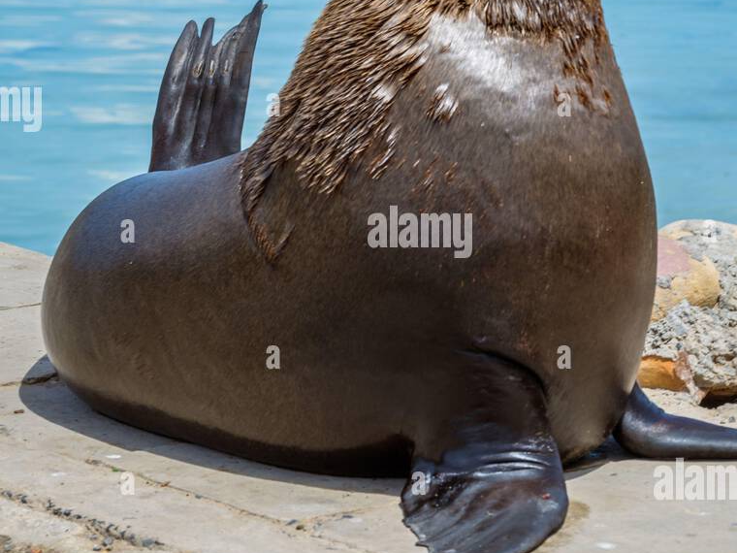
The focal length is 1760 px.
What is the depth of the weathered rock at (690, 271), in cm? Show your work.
Opposite edges: (660, 232), (660, 319)
Actual size ≈ 32.6 cm
Apparent size = 319 − 232 = 87 px
Distance = focal length × actual size / apparent size = 1760 × 32.6 / 87 = 659.5 cm
